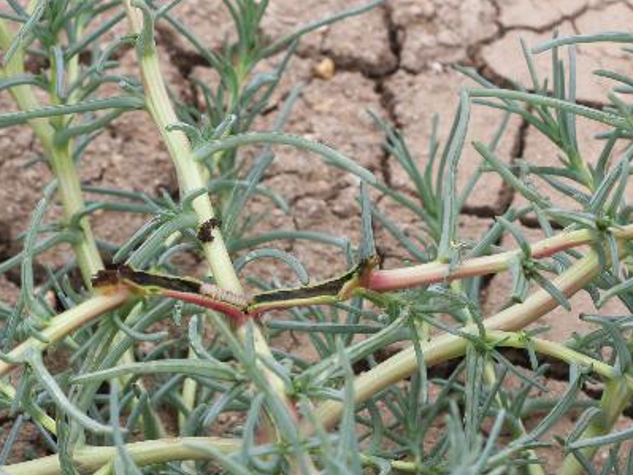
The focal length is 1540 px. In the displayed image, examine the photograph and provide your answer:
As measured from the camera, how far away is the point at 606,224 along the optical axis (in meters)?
2.03

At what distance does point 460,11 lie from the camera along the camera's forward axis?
368 centimetres

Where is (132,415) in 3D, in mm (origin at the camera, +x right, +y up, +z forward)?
(-277, -267, 2311)

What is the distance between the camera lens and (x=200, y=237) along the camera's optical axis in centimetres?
218

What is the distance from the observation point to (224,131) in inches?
92.0

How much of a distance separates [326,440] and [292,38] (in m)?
1.35

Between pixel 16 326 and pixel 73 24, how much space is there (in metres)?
0.65

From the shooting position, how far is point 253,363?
1895 mm

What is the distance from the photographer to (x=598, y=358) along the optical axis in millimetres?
2506

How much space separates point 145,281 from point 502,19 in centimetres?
183

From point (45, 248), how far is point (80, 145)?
414mm

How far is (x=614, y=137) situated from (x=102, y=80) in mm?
896

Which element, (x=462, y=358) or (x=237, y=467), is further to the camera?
(x=462, y=358)

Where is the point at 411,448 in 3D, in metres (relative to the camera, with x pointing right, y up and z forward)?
(0.15, -0.34, 2.45)

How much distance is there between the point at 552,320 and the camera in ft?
10.2

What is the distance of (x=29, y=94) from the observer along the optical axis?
2.73 m

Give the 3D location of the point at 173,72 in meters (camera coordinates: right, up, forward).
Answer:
(-0.33, 0.38, 3.52)

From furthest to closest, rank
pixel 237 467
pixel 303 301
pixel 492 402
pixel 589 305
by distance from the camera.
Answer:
pixel 589 305 > pixel 492 402 > pixel 303 301 > pixel 237 467

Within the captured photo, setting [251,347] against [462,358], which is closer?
[251,347]

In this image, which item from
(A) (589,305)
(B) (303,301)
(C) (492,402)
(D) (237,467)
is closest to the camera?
(D) (237,467)

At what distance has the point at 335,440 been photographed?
2.01 metres

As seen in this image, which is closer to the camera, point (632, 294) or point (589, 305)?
point (632, 294)

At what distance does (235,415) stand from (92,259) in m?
0.46
